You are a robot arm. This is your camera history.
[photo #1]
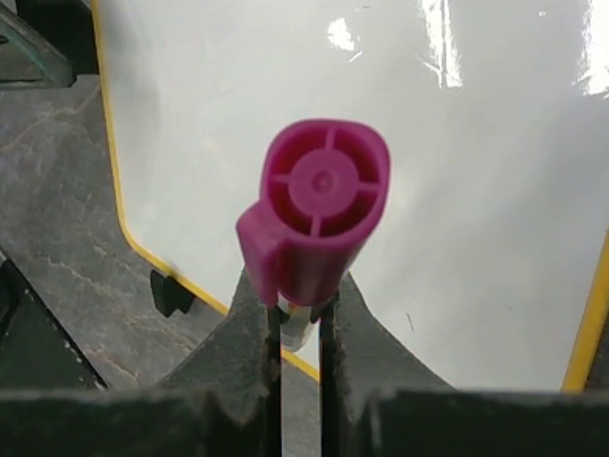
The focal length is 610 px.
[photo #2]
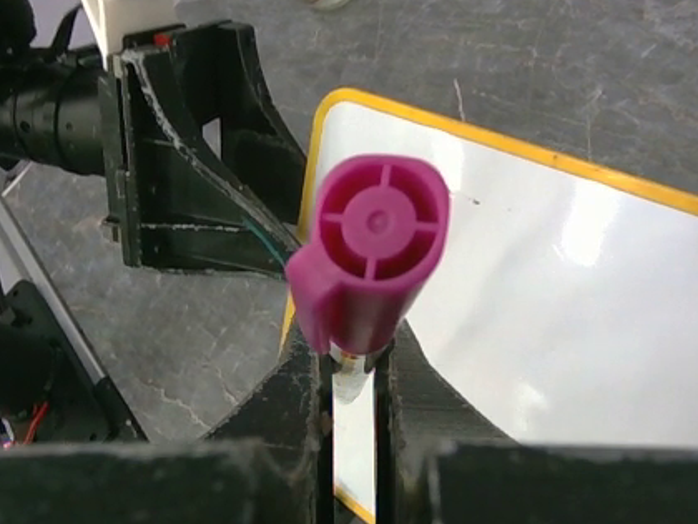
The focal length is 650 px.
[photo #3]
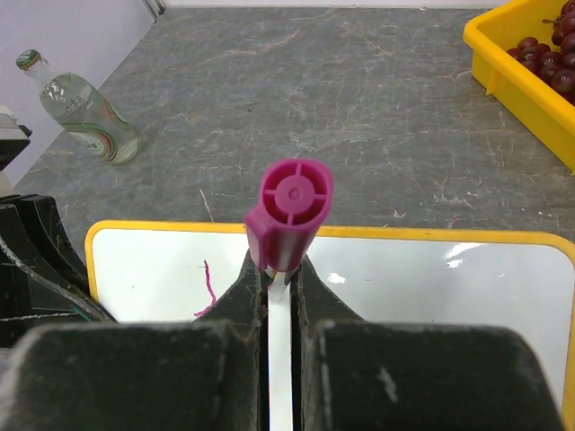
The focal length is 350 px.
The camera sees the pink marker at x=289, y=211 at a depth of 61 millimeters.
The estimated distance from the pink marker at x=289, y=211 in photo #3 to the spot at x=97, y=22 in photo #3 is 812 millimeters.
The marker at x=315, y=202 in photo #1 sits 68 millimeters from the camera.
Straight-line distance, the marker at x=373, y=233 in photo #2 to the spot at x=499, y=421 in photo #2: 226 millimeters.
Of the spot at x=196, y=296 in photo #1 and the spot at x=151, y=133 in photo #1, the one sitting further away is the spot at x=196, y=296 in photo #1.
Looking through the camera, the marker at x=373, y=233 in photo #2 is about 66 millimeters away.
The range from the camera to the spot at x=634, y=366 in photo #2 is 231 millimeters.
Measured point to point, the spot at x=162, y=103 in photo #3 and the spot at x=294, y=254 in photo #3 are 557 millimeters apart.
